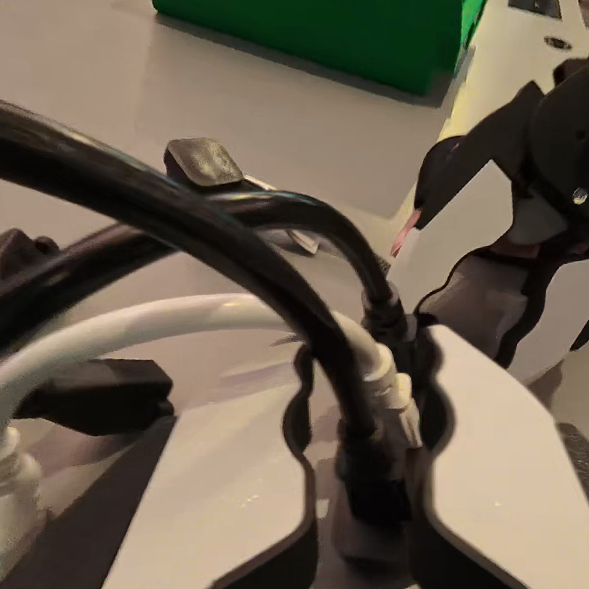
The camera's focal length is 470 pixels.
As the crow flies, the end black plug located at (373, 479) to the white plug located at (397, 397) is 0.030 m.
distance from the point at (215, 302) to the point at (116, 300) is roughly 0.174 m
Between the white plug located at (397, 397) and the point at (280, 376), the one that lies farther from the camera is the white plug located at (397, 397).
